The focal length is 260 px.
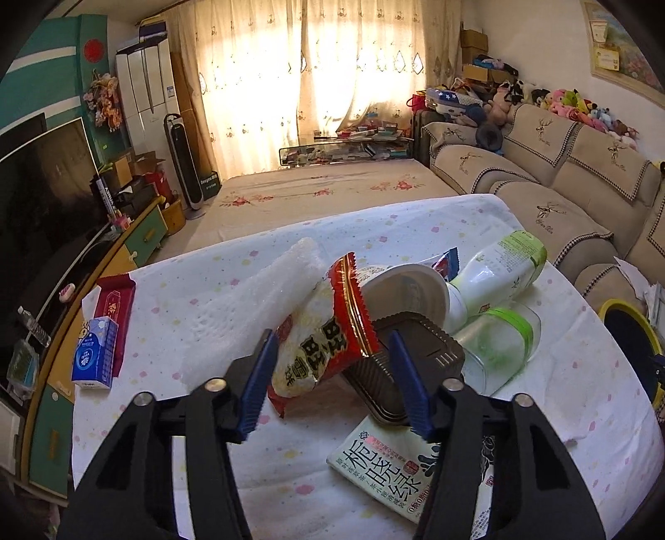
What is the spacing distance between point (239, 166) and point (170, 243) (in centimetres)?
117.2

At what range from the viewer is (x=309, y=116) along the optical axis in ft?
7.295

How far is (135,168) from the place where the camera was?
1.401 meters

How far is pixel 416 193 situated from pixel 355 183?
1.463 feet

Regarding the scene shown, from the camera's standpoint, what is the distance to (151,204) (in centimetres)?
149.7

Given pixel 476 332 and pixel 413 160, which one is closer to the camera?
pixel 476 332

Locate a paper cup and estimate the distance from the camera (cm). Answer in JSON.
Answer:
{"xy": [403, 291], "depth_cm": 15.1}

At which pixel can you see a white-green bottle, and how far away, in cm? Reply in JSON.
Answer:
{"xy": [503, 270], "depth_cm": 18.3}

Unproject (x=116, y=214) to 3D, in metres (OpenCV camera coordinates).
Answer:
(-1.439, -0.396, 1.238)

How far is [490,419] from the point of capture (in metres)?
0.056

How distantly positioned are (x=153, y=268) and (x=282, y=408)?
0.231m

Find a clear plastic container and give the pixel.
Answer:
(499, 345)

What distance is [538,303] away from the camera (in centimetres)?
20.8

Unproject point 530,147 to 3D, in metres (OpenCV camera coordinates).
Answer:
(1.458, -0.918, 1.257)

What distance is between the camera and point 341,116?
7.362 ft

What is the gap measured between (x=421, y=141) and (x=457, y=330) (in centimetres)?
232.0

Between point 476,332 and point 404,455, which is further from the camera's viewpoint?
point 476,332

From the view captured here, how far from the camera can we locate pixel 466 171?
4.503 ft

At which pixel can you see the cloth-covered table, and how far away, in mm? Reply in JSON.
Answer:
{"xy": [200, 291], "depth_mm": 244}

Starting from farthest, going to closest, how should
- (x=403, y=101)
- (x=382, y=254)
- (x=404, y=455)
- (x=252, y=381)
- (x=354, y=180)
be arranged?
(x=403, y=101) → (x=354, y=180) → (x=382, y=254) → (x=404, y=455) → (x=252, y=381)

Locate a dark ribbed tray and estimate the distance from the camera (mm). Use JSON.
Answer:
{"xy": [412, 357], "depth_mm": 91}

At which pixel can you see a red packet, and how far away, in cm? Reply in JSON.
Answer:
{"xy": [114, 308], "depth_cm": 22.0}

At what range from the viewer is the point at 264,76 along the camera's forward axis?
1855 mm
